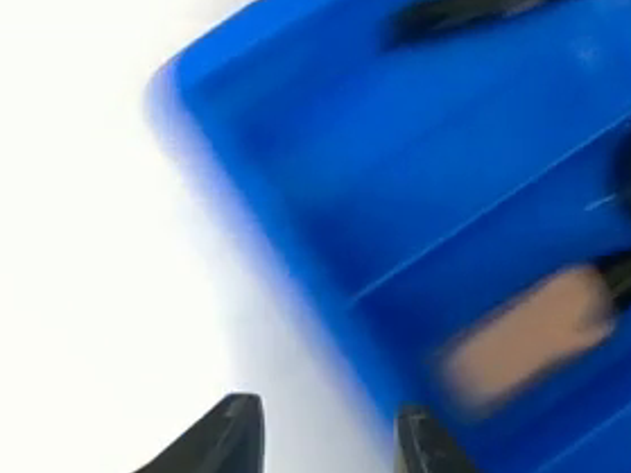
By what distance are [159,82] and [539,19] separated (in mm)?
168

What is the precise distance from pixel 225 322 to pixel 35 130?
4.06 inches

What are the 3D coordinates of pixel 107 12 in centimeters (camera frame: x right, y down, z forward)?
(-8.0, -8.6, 35.7)

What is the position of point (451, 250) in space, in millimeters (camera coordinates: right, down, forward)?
(53, 6, 347)

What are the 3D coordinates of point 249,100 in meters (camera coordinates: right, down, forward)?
(-0.022, -0.046, 0.313)

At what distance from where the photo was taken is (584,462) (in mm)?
340

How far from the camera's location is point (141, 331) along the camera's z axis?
34.2 cm

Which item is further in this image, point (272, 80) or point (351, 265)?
point (351, 265)

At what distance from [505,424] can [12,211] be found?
0.671 feet

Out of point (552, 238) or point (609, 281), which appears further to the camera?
point (552, 238)

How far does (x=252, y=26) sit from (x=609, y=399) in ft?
0.58

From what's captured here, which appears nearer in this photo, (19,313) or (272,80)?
(272,80)

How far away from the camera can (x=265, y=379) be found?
1.121 ft

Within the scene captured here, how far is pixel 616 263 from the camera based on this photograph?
329mm

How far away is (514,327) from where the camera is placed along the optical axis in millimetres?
315

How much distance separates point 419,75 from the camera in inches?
13.98

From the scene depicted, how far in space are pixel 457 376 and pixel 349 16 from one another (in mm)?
128

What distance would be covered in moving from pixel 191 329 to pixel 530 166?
5.82 inches

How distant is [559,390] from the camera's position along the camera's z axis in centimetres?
33.8

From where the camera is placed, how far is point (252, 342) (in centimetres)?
34.3

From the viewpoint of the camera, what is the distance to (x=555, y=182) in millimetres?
353
